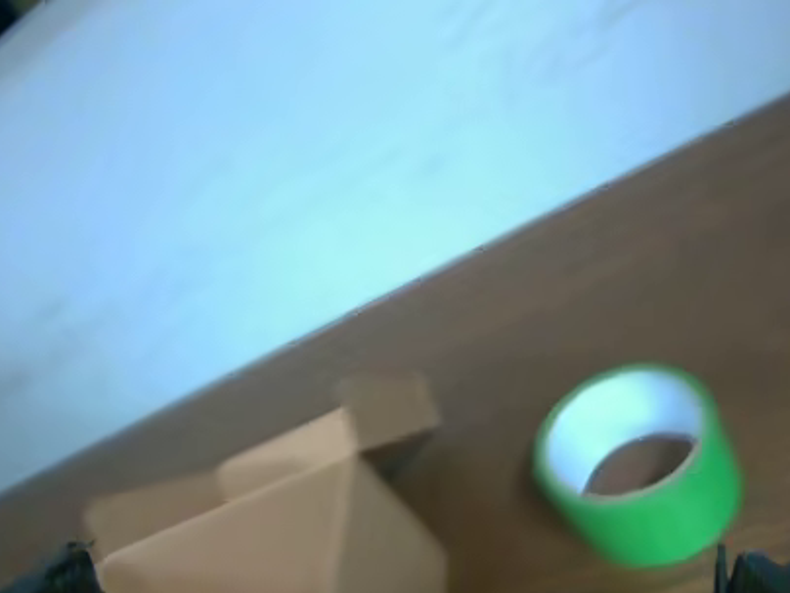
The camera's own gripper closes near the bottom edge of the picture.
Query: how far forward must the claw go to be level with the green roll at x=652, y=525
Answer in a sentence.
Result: To be level with the green roll at x=652, y=525, the gripper must still advance 6.2 in.
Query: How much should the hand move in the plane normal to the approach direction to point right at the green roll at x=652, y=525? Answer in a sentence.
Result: The sideways and vertical offset from the gripper's axis to the green roll at x=652, y=525 is 4.2 in to the right and 4.7 in down.
